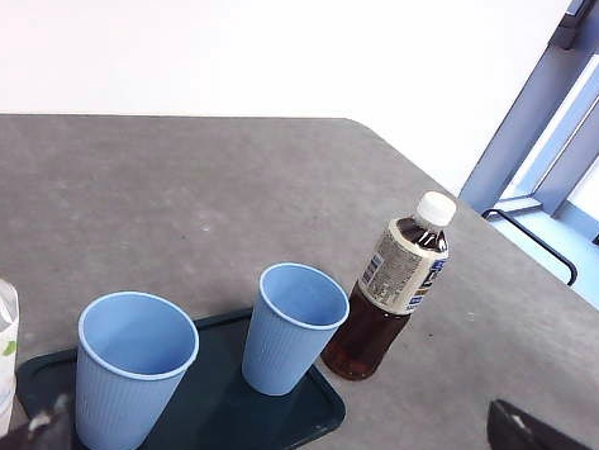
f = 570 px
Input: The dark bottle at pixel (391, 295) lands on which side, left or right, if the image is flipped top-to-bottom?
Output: right
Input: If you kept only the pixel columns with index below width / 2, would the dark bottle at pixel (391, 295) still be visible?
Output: no
